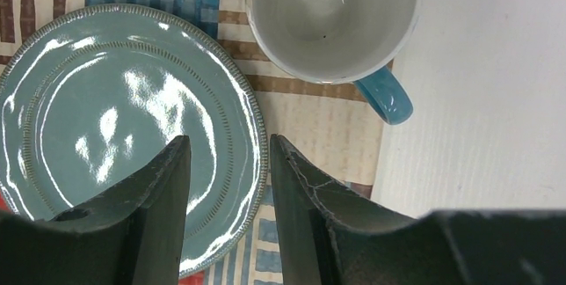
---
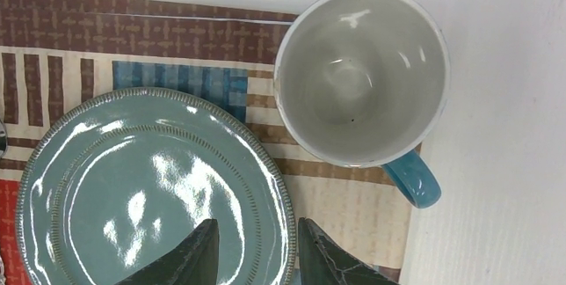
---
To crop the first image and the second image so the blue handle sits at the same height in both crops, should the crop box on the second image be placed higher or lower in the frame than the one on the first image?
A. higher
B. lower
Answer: B.
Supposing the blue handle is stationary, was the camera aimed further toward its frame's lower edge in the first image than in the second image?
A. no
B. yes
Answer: B.
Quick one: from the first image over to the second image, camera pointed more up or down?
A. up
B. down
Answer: A.
